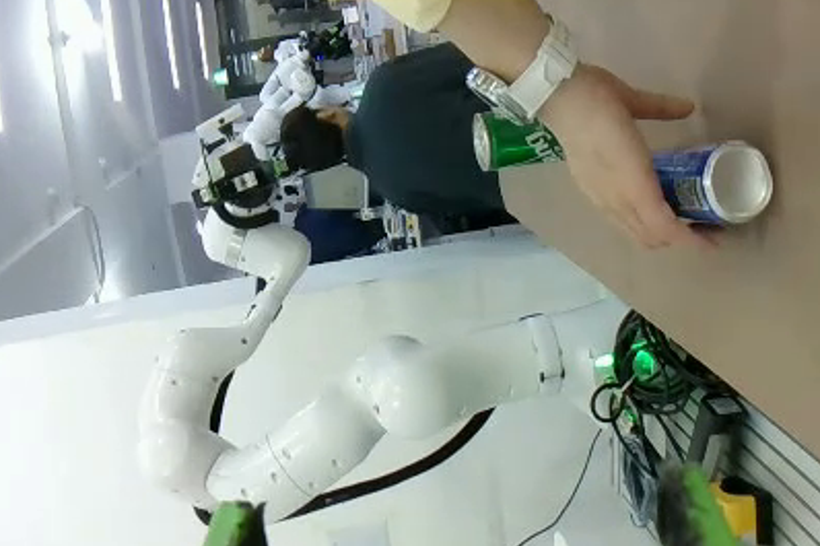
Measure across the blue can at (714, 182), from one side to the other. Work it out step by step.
True size ≈ 5.3 cm
Edge pixels: (709, 146), (722, 227)
Apparent size = √((722 - 709)² + (227 - 146)²) = 82 px
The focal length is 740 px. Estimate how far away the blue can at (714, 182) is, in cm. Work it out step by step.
Distance = focal length × true size / apparent size = 740 × 5.3 / 82 = 47.8 cm
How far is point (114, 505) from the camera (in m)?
1.961
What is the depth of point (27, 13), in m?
3.038
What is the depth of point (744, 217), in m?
0.457
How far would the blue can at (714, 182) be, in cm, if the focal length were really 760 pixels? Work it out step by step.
Distance = focal length × true size / apparent size = 760 × 5.3 / 82 = 49.1 cm
